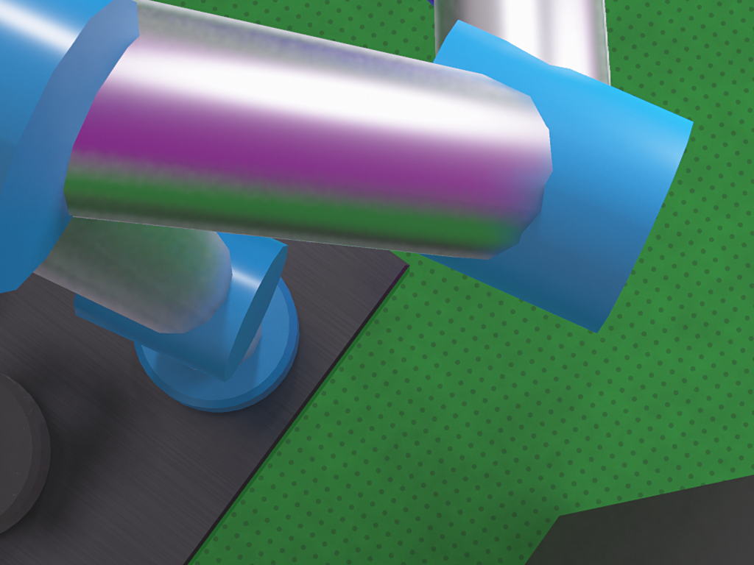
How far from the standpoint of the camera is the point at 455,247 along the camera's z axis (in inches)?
18.72

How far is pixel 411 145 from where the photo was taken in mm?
438

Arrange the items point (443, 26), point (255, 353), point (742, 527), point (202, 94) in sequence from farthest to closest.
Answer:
1. point (255, 353)
2. point (742, 527)
3. point (443, 26)
4. point (202, 94)

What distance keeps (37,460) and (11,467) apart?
0.54 inches

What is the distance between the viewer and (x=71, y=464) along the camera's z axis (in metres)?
0.965

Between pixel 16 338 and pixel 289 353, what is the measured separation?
156 mm

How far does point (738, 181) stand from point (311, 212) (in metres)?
1.589

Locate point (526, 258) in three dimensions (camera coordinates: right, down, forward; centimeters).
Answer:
(4.1, -0.7, 48.8)

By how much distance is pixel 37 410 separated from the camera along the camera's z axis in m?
0.956

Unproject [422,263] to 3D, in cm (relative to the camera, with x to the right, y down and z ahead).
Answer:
(5.0, -2.1, 194.3)

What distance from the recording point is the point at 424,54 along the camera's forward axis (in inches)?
77.92

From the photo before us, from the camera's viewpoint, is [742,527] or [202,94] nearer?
[202,94]

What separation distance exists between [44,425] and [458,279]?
3.356 ft

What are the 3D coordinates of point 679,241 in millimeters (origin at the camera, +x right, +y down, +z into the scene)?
(334, -45, 1947)

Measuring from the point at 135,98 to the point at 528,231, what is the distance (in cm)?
14.3

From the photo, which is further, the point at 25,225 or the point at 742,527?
the point at 742,527

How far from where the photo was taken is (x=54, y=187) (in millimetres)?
369

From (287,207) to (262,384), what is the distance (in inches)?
20.63

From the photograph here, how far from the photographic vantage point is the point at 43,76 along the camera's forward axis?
1.088ft

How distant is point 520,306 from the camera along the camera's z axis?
193.6 cm

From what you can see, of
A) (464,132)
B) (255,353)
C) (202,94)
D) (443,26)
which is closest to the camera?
(202,94)

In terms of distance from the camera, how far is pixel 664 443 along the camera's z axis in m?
1.913

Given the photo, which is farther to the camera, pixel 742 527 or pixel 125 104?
pixel 742 527
